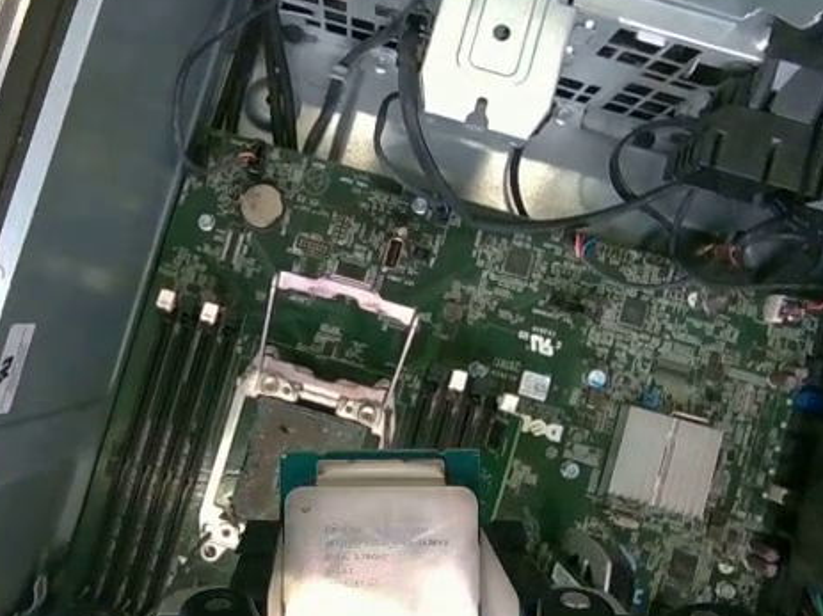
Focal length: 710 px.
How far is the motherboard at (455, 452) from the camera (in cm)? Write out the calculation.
Physical size ≈ 30.4 cm
Opposite edges: (129, 359), (763, 541)
Size in the image = sqrt((763 - 129)^2 + (541 - 359)^2) = 660 px
Depth = focal length * physical size / size in the image = 710 * 30.4 / 660 = 32.7 cm
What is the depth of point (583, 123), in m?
0.354
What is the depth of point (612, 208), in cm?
31.7
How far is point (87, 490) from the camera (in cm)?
32.8
